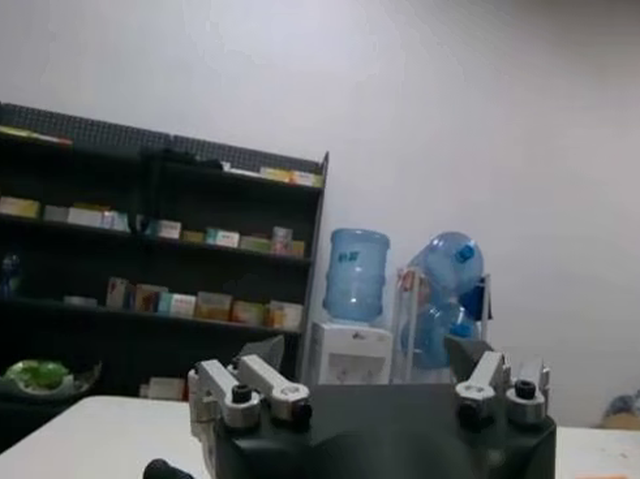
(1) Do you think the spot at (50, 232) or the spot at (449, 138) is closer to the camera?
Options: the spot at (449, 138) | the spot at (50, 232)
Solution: the spot at (50, 232)
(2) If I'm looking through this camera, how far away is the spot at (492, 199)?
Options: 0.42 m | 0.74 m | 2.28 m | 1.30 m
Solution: 2.28 m
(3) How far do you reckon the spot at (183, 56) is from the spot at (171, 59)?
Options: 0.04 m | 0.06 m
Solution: 0.06 m
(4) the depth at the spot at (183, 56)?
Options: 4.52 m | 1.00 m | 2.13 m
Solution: 2.13 m
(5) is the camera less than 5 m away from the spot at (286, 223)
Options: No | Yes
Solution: Yes
